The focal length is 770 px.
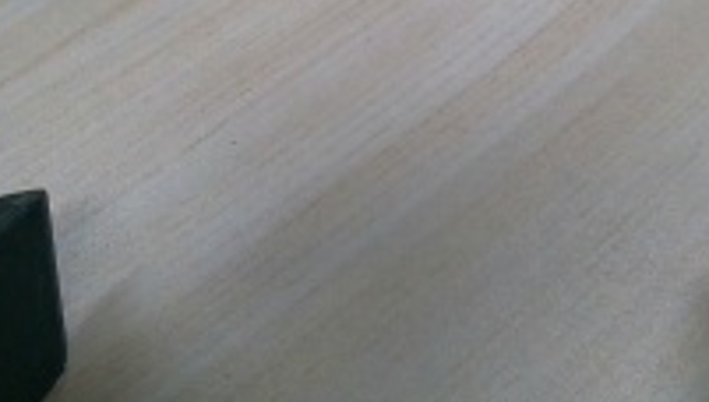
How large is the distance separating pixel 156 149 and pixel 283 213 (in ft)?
0.07

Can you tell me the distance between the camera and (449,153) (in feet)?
0.36

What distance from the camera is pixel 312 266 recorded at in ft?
0.34

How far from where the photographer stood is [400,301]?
0.10 m

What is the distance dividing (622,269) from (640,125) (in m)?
0.02

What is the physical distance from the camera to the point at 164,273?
10.3 centimetres

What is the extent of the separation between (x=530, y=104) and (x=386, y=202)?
0.03m

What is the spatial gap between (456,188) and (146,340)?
4.6 centimetres

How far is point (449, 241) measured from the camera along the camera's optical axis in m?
0.10

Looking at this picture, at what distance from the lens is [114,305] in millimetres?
101

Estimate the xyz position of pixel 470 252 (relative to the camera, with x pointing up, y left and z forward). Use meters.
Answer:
(-0.007, -0.016, 0.104)

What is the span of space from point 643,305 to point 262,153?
2.21 inches

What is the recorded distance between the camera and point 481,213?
106 millimetres

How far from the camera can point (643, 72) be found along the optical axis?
0.12 metres

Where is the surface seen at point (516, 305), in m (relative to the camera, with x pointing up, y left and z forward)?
(-0.014, -0.021, 0.101)

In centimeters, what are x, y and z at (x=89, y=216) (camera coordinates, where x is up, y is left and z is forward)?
(-0.2, 3.7, 10.7)

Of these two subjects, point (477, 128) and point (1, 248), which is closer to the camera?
point (1, 248)

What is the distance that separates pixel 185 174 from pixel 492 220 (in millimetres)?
44

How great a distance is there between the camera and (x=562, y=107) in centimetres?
11.3

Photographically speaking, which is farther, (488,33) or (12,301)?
(488,33)
